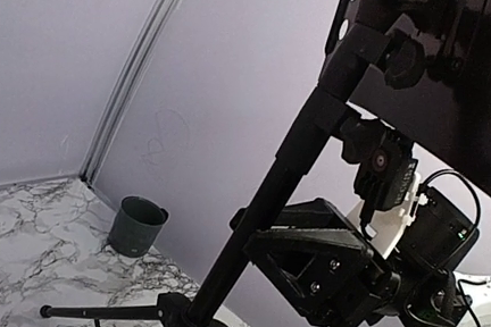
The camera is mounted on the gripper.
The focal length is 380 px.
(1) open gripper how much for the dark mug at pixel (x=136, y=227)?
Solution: Around 8.7cm.
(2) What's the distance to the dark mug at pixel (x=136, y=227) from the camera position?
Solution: Around 67.7cm.
